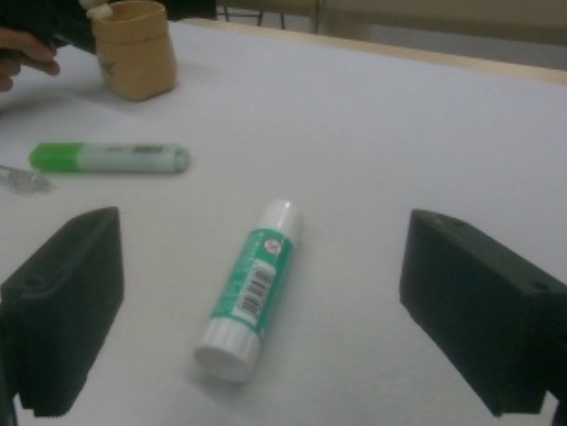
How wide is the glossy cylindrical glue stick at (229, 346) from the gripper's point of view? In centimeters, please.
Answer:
roughly 2.3 centimeters
